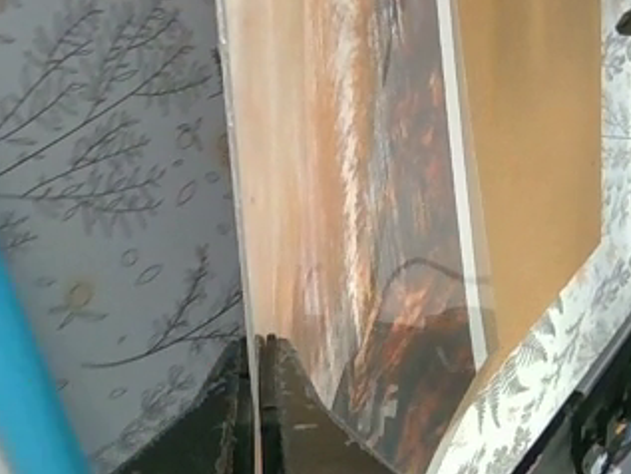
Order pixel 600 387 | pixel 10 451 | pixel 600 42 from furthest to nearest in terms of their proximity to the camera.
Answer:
pixel 600 387, pixel 600 42, pixel 10 451

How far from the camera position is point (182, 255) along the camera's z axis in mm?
279

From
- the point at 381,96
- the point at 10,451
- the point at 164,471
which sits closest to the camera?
the point at 164,471

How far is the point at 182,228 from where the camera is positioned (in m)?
0.276

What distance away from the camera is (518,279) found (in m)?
0.504

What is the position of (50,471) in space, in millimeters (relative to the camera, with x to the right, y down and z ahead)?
(-83, 73, 238)

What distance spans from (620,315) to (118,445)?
1.789ft

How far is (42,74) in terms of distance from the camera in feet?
0.727

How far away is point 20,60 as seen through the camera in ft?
0.706

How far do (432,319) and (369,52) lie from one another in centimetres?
14.6

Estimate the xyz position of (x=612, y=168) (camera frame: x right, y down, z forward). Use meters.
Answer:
(0.224, -0.052, 0.605)

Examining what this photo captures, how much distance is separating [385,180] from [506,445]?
31.0 centimetres

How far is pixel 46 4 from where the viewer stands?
0.218 m

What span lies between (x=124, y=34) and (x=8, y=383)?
0.365 feet

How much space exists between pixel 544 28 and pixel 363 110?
0.676 ft

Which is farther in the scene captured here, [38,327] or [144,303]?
[144,303]

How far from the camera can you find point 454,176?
373mm

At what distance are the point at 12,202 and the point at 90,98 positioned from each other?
4.0 centimetres

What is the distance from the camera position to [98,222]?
248 millimetres

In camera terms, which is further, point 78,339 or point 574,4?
point 574,4

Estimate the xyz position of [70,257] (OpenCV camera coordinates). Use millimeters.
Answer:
(-77, 7, 242)

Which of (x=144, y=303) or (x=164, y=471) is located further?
(x=144, y=303)

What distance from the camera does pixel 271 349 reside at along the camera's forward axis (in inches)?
5.19
